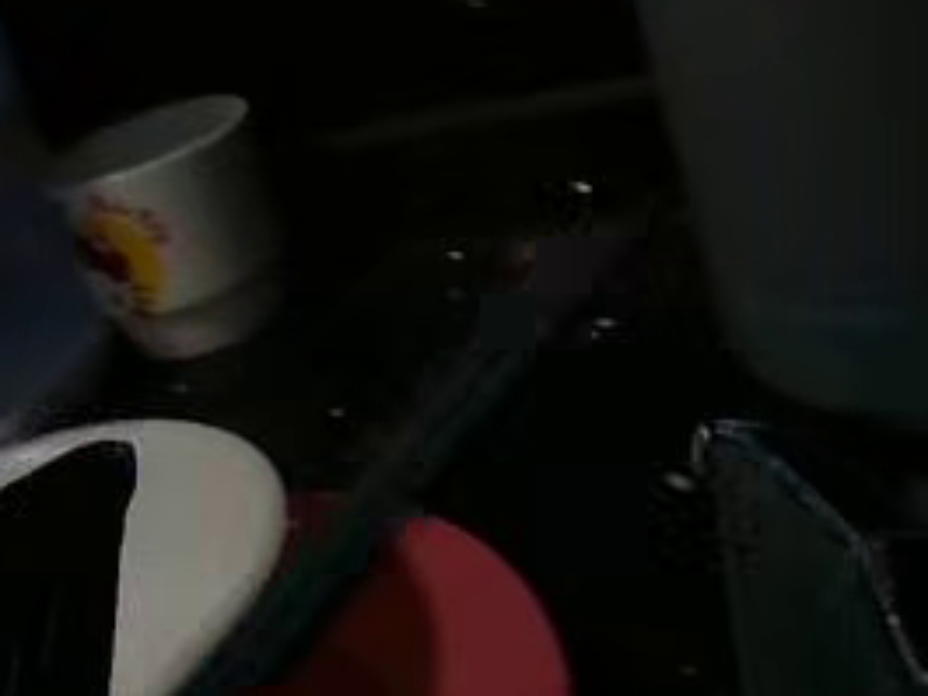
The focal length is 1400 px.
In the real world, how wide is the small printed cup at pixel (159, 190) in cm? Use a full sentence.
Side to side, the width of the small printed cup at pixel (159, 190) is about 7.4 cm.
